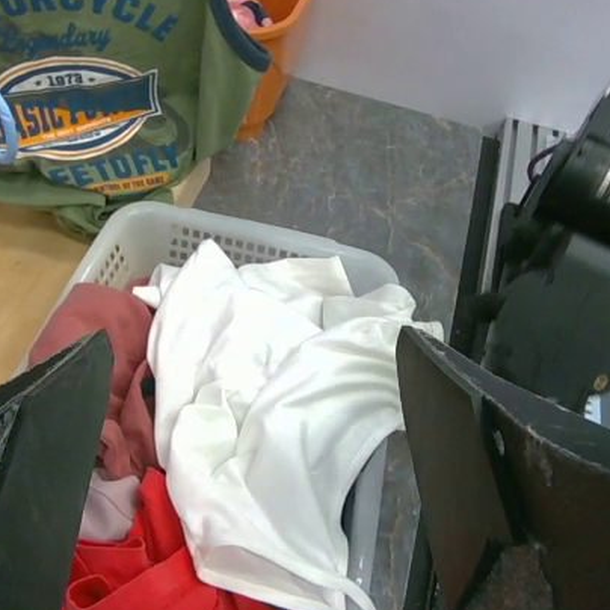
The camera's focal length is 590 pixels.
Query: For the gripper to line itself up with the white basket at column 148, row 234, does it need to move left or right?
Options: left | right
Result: left
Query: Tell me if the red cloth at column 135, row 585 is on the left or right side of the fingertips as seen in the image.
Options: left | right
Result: left
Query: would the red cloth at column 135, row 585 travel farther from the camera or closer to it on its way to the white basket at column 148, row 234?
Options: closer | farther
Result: farther
